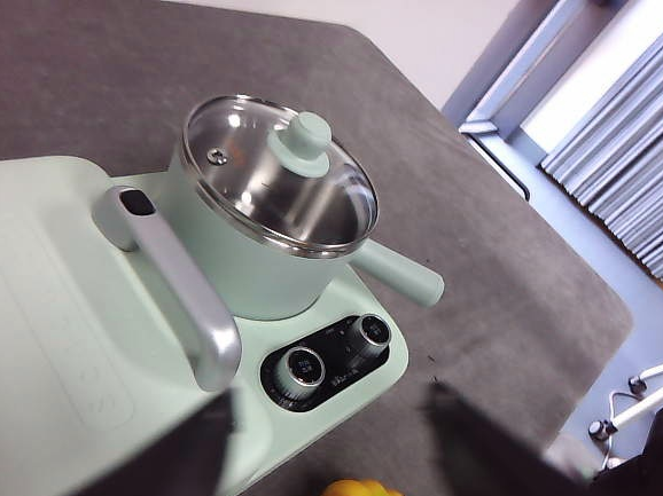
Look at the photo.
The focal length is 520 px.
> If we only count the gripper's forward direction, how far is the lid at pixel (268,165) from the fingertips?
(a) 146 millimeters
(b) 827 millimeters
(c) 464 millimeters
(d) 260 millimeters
d
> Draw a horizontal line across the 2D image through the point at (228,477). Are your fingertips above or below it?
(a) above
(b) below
a
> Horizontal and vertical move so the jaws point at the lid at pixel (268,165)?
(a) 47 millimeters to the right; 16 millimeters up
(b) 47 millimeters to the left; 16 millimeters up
b
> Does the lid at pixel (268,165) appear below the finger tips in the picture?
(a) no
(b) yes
a
